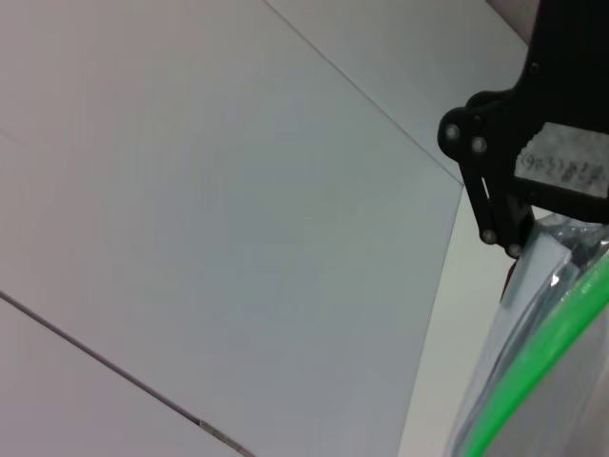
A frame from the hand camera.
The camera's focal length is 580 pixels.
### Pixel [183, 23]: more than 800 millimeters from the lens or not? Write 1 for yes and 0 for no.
0

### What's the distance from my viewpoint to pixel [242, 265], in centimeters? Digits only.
42.9

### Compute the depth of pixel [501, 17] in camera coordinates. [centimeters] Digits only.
74.4

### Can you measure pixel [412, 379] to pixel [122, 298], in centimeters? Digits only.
25.3

